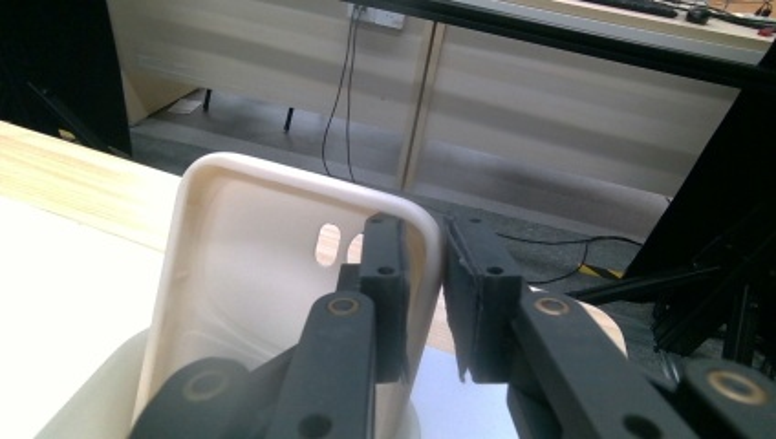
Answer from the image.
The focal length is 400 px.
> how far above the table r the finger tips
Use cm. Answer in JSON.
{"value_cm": 14}
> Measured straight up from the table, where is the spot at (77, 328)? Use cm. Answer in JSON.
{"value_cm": 0}
